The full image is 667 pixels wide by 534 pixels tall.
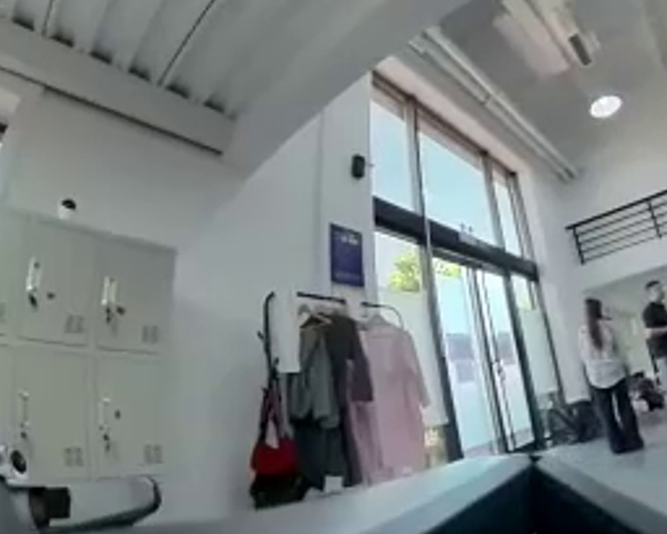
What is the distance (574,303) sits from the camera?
555.1 centimetres

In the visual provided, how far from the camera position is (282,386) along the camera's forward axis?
2.187m

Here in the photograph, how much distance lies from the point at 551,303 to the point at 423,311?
9.118 feet

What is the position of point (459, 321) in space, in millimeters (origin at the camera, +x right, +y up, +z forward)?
(1325, -609, 4181)

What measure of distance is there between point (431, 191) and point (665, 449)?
3.775m

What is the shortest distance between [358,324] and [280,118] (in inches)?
48.75

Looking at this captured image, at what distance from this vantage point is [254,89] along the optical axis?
2.416m

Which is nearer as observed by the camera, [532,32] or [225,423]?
[225,423]

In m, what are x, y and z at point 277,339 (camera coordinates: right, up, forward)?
(-0.305, -0.381, 2.256)

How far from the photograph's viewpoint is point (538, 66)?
4830mm

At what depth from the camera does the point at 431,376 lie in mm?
3643

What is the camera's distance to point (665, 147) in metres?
4.896

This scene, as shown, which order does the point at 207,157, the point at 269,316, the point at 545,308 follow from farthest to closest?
the point at 545,308
the point at 207,157
the point at 269,316

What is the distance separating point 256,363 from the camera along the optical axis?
240.8cm

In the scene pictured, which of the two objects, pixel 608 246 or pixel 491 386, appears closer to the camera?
pixel 491 386

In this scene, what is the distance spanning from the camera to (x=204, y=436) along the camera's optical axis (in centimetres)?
210.0

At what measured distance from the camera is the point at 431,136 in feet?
16.351

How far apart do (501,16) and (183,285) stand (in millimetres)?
4638

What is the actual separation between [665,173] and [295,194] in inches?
238.74

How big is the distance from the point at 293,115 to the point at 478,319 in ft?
10.439

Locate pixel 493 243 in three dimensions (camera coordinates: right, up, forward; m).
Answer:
(2.160, 0.336, 5.201)

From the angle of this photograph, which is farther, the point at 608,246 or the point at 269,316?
the point at 608,246

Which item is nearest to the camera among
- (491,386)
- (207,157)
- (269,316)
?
(269,316)
